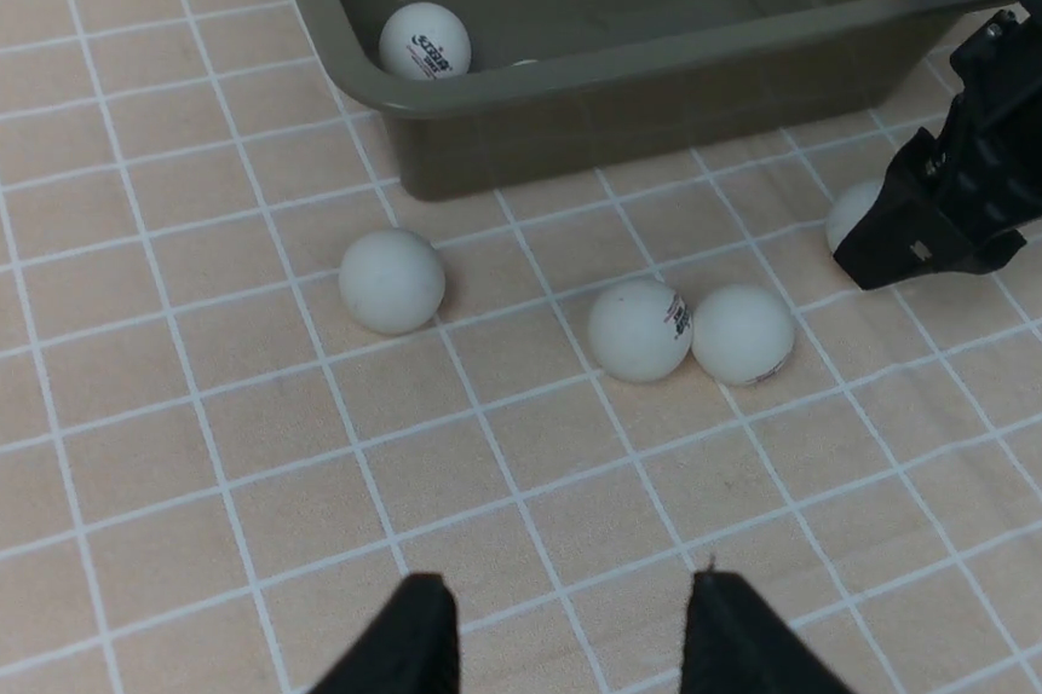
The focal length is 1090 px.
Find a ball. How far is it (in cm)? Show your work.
Pixel: (393, 270)
Opposite edges: (338, 281), (444, 281)
Size in pixels = 444 - 338 = 106 px
Physical size ≈ 3.9 cm
Distance = focal length * physical size / size in pixels = 1090 * 3.9 / 106 = 40.1 cm
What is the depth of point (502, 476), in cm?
40.1
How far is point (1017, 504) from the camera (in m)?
0.424
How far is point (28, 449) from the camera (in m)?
0.382
